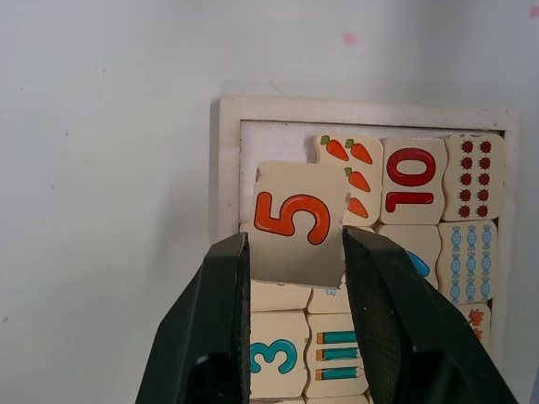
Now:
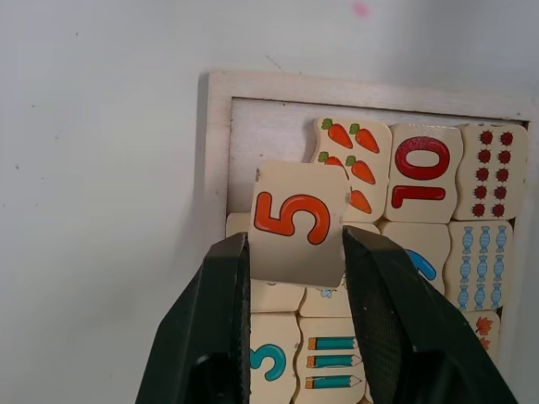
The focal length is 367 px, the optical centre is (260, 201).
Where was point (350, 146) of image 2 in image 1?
[346, 159]
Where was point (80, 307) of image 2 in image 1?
[109, 311]
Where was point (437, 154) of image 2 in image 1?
[424, 163]
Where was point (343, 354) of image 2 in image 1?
[349, 347]
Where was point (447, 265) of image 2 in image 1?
[439, 262]
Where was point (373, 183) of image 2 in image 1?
[368, 190]
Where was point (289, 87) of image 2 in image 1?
[290, 109]
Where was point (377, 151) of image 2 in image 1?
[370, 162]
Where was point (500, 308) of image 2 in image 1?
[490, 300]
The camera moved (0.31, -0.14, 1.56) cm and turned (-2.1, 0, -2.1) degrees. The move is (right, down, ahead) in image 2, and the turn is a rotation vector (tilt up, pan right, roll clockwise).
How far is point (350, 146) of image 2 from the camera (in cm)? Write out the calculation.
Same point in image 1: (346, 159)
Lens distortion: small
Corrected for the turn = (346, 159) rotated by (2.1, 0, 2.1) degrees = (348, 149)
Parallax in y = 149 − 146 = 3 px, too small to triangulate
Depth by eye ≈ 12.7 cm
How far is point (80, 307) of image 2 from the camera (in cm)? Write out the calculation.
Same point in image 1: (109, 311)
Lens distortion: small
Corrected for the turn = (109, 311) rotated by (2.1, 0, 2.1) degrees = (107, 291)
Parallax in x = 107 − 80 = 27 px
Pixels from centre = 107 − 260 = -153 px
Depth = (focal length × move right − pixels from centre × move ahead) / parallax = (367 × 0.31 − (-153) × 1.56) / 27 = (113.77 − (-238.68)) / 27 = 352.45 / 27 = 13.1 cm
